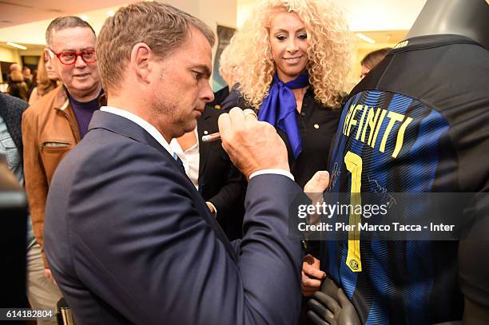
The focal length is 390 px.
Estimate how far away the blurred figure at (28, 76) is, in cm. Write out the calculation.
Endpoints: (24, 66), (31, 83)
Real size ≈ 30.1 cm
Size in the image = √((31 - 24)² + (83 - 66)²) = 18 px
Depth = focal length · real size / size in the image = 390 · 30.1 / 18 = 652.2 cm
